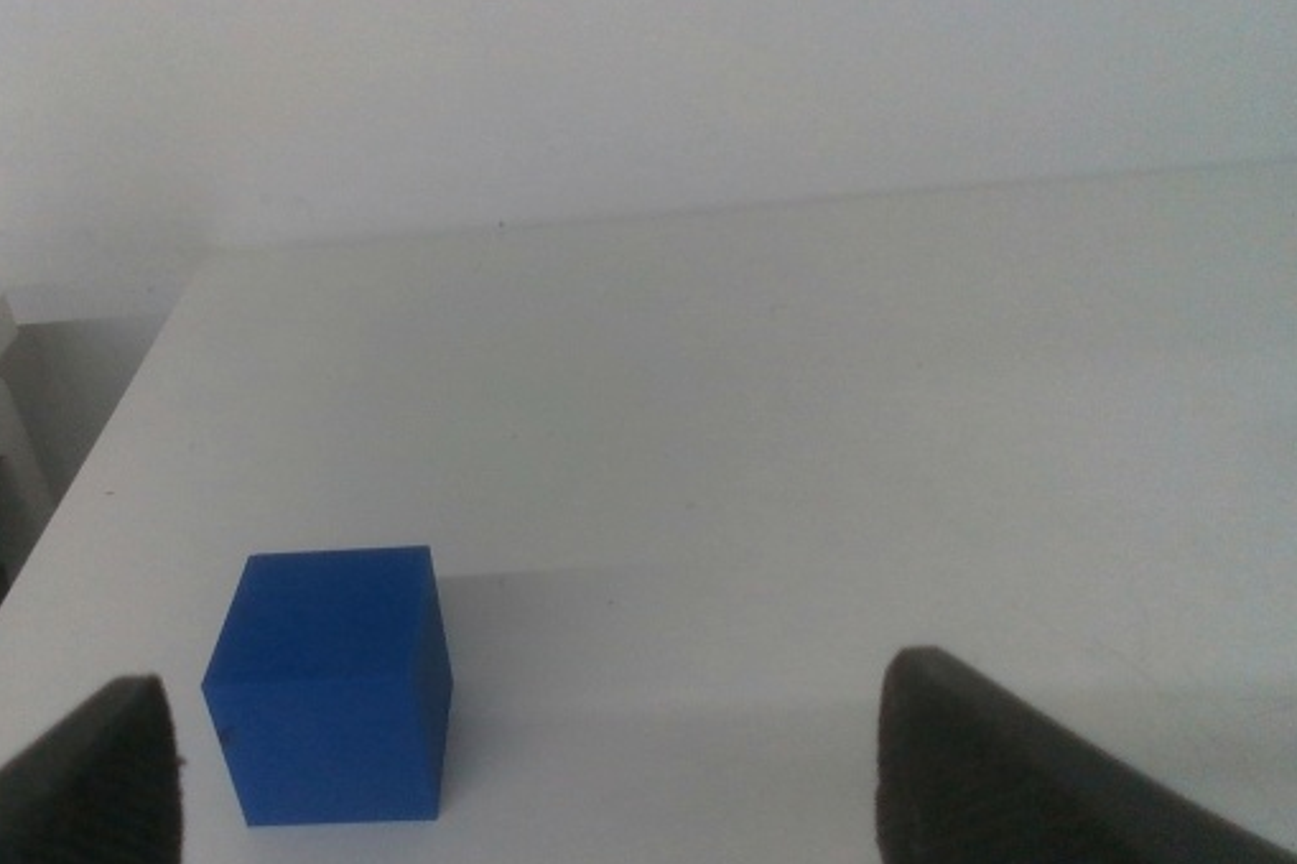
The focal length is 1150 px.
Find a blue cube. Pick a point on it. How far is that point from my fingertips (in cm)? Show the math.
Where the fingertips would meet: at (541, 751), depth ≈ 11.9 cm
Blue cube: at (332, 686), depth ≈ 25.2 cm
Ahead = object depth - fingertip depth = 25.2 - 11.9 = 13.3 cm
Right of the fingertips ≈ -4.1 cm
Down from the fingertips ≈ 2.0 cm
Distance = √(ahead² + right² + down²) = √(13.3² + (-4.1)² + 2.0²) = 14.1 cm
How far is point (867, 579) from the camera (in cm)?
34.3
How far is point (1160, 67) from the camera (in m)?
0.557
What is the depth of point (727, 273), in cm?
53.2
